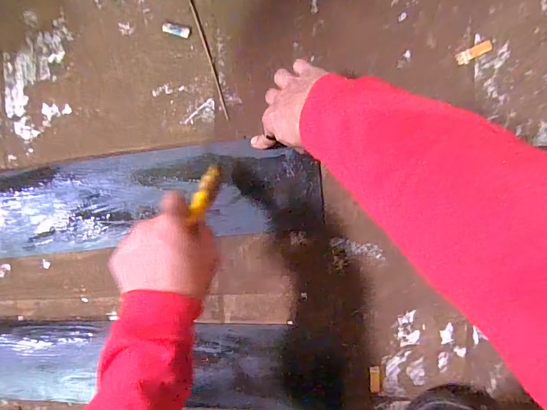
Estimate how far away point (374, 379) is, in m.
0.470
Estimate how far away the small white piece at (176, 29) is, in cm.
47.9
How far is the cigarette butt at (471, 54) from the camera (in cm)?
43.0
